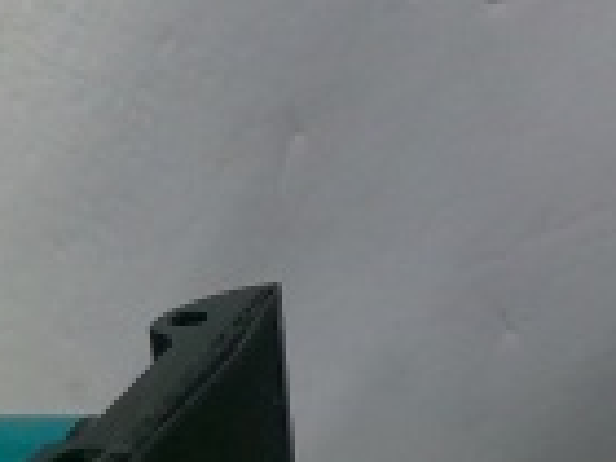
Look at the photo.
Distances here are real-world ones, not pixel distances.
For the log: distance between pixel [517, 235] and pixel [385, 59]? 32 mm
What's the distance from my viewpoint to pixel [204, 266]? 155 mm
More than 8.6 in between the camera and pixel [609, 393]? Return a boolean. false
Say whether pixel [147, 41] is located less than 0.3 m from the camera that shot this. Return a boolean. true
